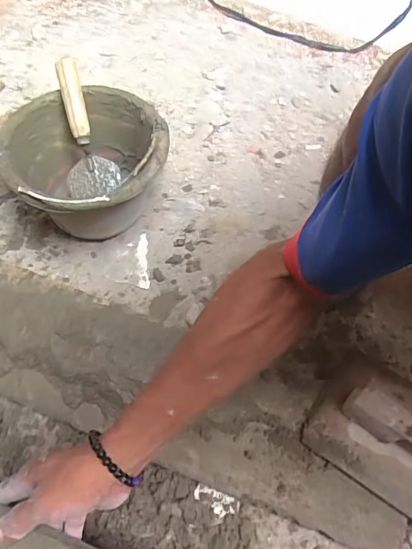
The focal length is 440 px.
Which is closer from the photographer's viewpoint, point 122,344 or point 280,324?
point 280,324

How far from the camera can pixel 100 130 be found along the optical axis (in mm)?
730

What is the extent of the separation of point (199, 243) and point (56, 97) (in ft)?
1.067

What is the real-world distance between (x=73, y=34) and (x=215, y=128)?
433mm

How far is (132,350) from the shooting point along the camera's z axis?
600 mm

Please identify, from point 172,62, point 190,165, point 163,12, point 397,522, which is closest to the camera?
point 397,522

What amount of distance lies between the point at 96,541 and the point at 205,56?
89.9cm

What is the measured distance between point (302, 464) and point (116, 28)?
96.2cm

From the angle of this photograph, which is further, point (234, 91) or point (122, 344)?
point (234, 91)

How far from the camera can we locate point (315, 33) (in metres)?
1.001

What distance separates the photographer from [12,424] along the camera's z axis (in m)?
0.612

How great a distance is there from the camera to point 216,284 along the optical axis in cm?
70.7

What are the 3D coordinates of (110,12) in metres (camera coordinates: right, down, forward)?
(-0.228, -0.625, 1.013)

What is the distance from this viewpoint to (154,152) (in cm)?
60.6

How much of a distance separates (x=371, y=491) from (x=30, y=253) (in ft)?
1.982

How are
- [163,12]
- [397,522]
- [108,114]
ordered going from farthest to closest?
[163,12]
[108,114]
[397,522]

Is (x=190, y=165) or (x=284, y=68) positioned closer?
(x=190, y=165)

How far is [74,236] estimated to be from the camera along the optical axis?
724mm

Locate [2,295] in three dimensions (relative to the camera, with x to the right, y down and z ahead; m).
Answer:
(-0.303, 0.030, 0.652)

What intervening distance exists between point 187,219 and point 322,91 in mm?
430

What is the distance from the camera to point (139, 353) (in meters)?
0.602

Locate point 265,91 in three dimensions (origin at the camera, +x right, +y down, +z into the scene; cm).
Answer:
(12.5, -38.5, 90.6)

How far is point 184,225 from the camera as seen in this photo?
753mm
